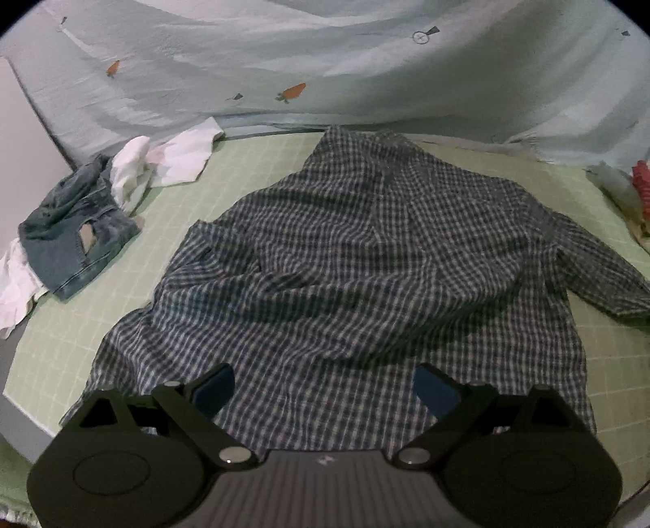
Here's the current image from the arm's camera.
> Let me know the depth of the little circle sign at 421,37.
13.9 inches
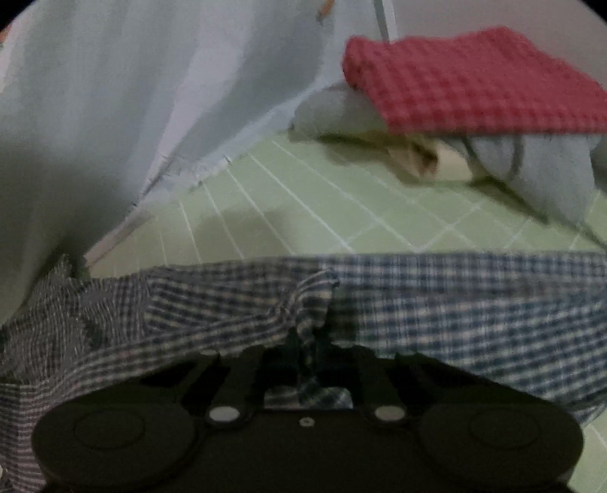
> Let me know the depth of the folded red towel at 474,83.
7.5 inches
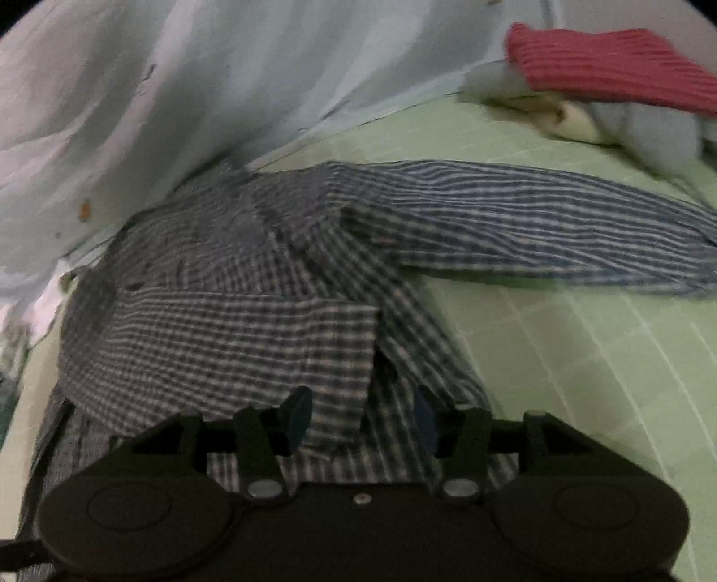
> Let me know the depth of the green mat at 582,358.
6.6 inches
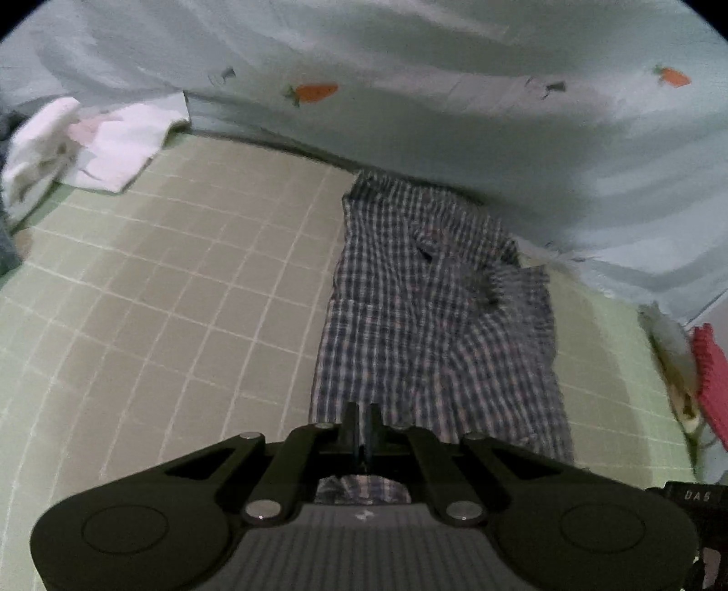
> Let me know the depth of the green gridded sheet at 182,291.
10.2 inches
